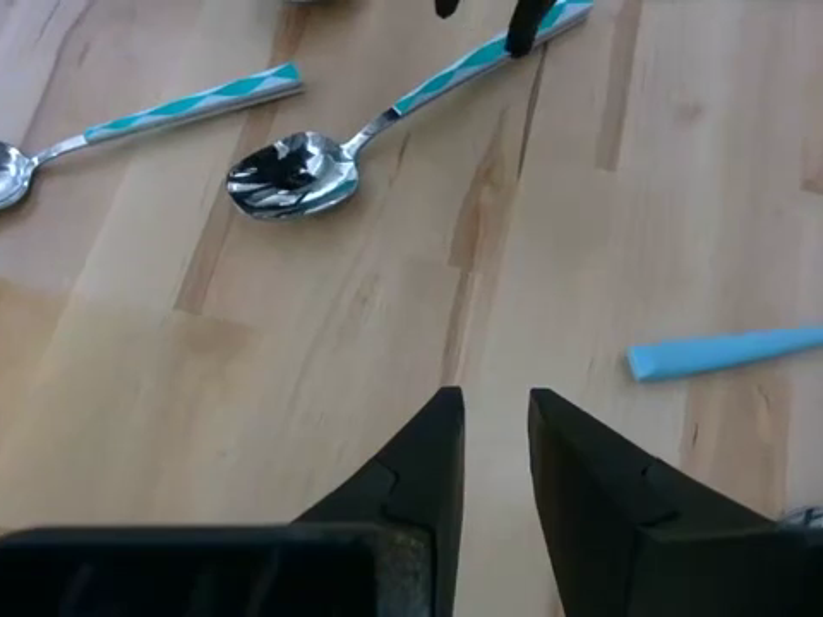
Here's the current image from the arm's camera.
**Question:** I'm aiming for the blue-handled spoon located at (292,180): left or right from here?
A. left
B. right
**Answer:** A. left

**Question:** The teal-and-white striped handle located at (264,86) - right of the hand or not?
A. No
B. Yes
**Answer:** A. No

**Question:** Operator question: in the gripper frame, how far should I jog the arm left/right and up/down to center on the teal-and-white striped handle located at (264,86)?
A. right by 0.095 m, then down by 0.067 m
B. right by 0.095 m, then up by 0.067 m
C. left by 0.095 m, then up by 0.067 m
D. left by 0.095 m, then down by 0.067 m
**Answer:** C. left by 0.095 m, then up by 0.067 m

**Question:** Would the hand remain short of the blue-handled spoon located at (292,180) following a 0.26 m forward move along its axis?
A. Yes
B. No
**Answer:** B. No

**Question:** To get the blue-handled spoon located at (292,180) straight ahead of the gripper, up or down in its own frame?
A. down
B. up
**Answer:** B. up

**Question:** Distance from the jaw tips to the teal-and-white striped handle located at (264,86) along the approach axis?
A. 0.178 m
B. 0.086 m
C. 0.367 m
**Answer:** A. 0.178 m

